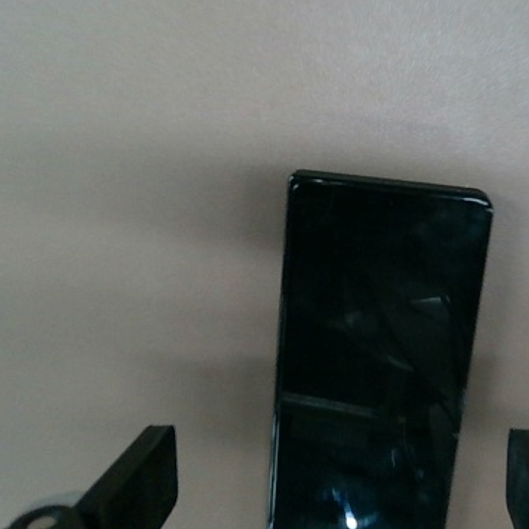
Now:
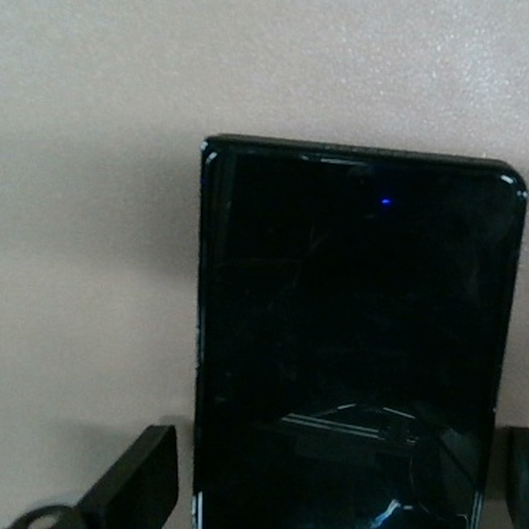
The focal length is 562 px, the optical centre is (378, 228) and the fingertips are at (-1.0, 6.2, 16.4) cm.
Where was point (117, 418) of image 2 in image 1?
[176, 356]
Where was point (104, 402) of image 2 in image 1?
[167, 344]
